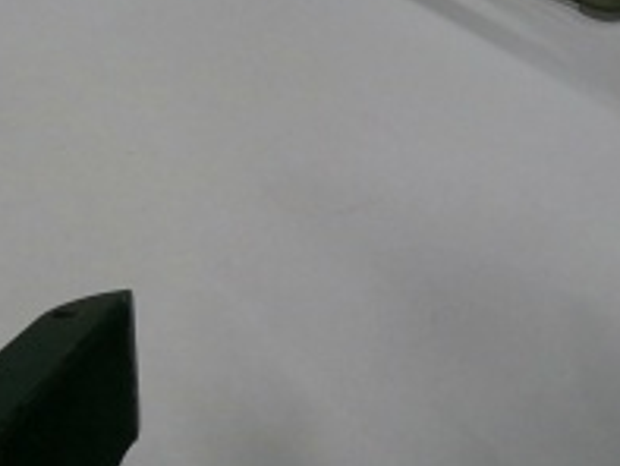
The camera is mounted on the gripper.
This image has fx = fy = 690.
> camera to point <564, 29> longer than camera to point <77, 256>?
yes
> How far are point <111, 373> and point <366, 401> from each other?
2.7 inches
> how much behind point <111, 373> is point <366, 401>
2.2 inches
